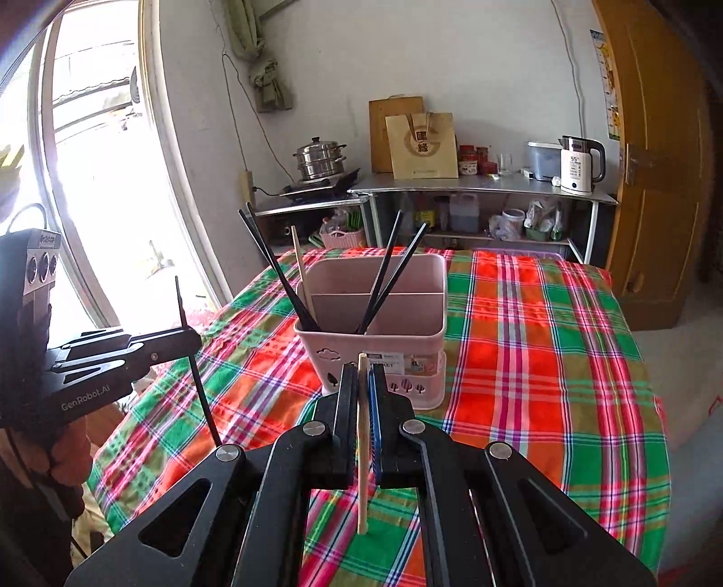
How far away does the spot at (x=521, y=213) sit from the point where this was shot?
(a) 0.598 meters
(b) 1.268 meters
b

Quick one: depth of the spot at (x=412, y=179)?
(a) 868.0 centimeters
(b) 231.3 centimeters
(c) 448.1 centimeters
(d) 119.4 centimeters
d

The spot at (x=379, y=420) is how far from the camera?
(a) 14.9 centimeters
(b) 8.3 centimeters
b

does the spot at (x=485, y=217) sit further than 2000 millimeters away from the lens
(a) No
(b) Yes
a

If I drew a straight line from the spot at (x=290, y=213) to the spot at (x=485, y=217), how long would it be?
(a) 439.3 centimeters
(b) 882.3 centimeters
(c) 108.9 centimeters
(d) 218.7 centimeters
c

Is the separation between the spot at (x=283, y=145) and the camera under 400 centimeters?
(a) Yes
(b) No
a

